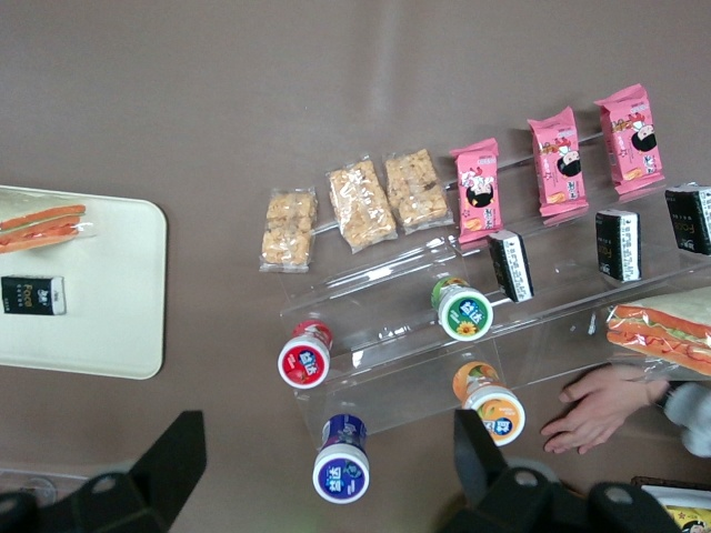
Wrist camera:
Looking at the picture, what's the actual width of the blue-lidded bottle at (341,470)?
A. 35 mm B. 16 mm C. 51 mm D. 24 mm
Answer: C
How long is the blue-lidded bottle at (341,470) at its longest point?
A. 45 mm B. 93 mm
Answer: B
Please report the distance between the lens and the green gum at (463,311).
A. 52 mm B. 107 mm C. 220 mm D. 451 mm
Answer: D
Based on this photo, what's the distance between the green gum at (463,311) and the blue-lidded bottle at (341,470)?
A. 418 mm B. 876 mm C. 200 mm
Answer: C
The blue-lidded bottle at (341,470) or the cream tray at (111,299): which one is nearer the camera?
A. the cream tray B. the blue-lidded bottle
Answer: B
